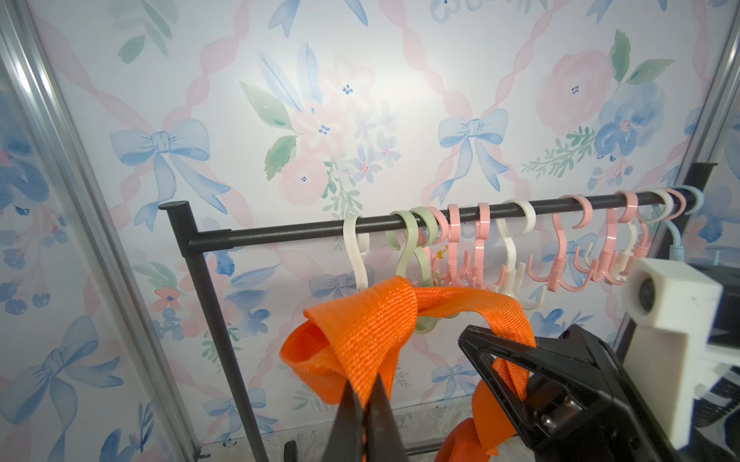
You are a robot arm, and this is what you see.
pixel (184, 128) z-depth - 41.0 cm
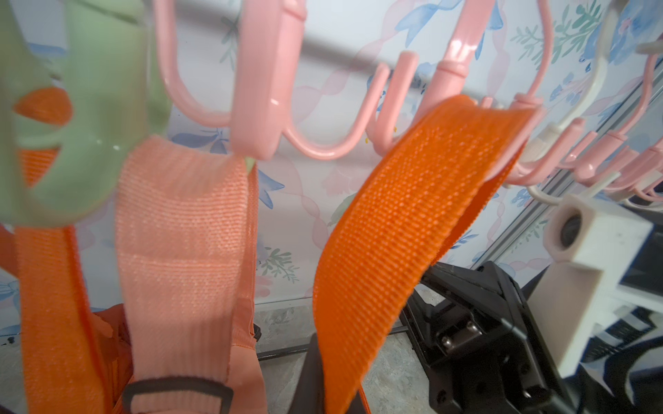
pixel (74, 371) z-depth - 9.0 cm
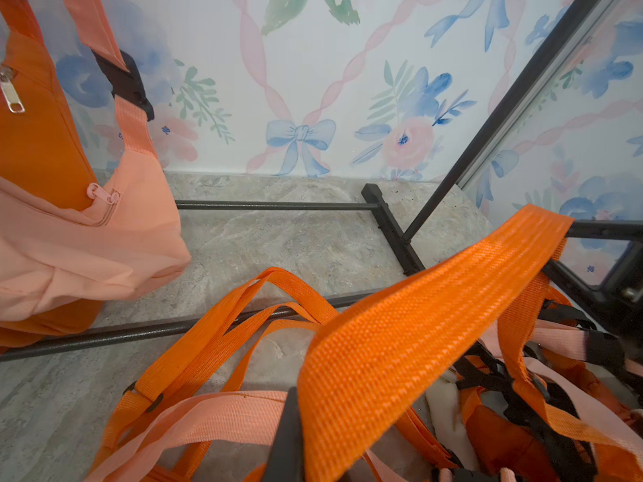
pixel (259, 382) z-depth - 29.4 cm
